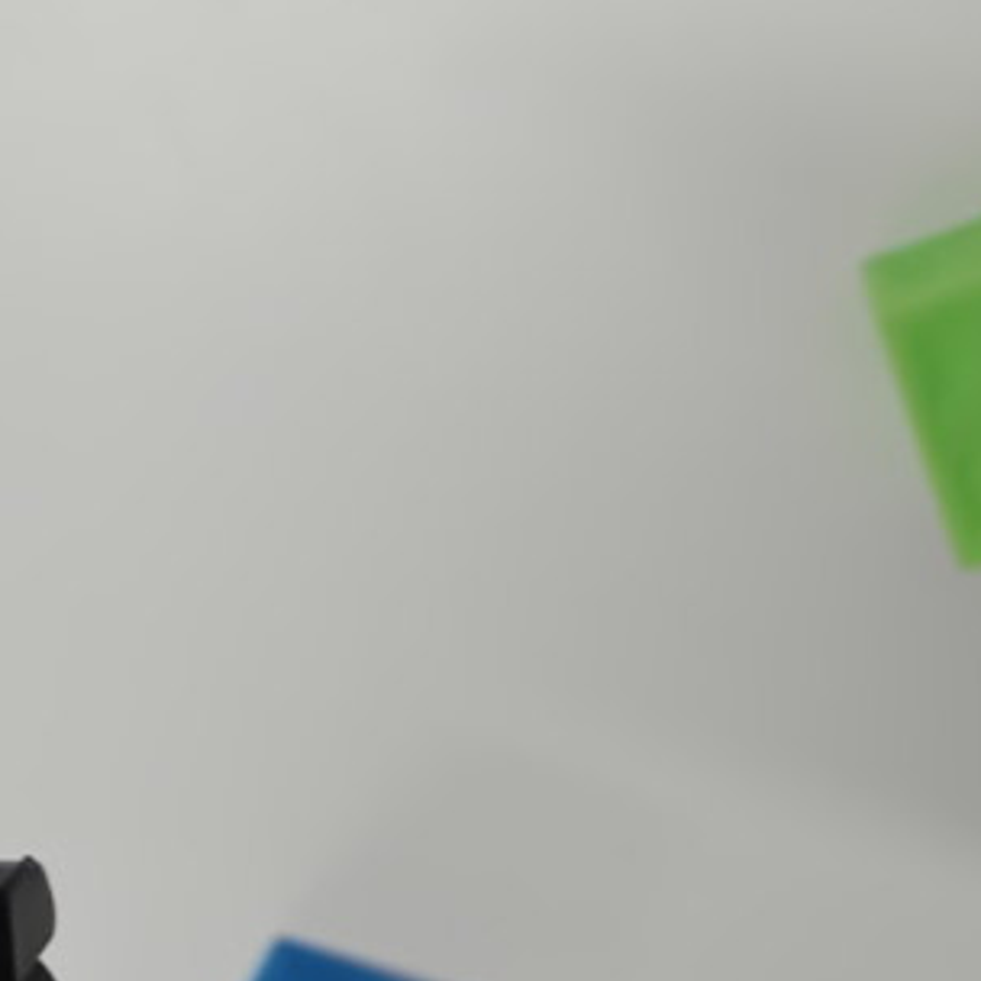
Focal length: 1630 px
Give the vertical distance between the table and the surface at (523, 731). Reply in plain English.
It's 0.0 cm up.
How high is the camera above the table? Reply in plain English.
The camera is at 35.0 cm.
